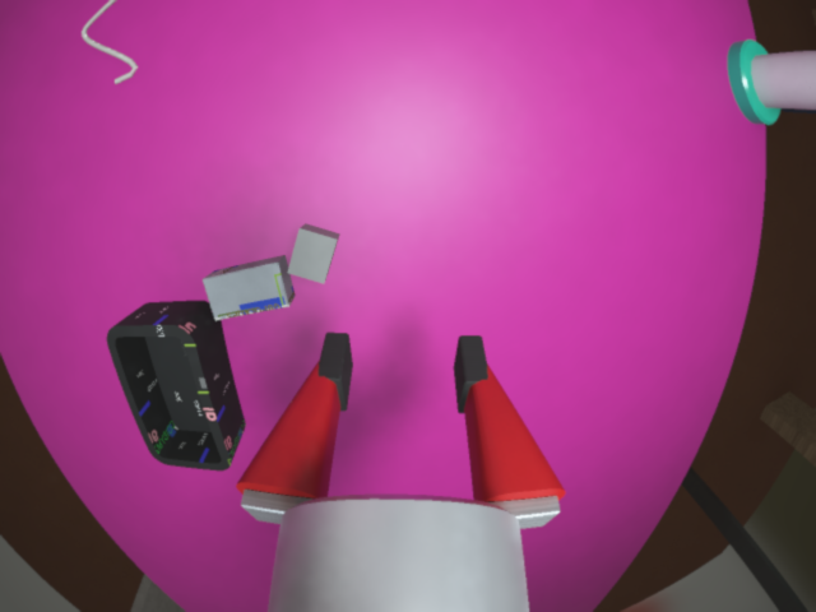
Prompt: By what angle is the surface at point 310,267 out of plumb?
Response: Around 90 degrees

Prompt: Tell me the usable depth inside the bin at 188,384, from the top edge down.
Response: Around 0.04 m

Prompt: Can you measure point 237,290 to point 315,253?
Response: Around 0.06 m

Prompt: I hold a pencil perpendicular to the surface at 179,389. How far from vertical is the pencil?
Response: Around 0 degrees

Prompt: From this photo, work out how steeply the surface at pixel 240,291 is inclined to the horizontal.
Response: Around 0 degrees

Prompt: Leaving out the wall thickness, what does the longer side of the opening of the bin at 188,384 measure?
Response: Around 0.11 m

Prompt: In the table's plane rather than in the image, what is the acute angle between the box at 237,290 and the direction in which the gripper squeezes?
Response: Around 10 degrees

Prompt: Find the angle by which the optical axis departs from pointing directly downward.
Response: Around 21 degrees

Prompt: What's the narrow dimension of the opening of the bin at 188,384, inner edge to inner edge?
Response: Around 0.06 m

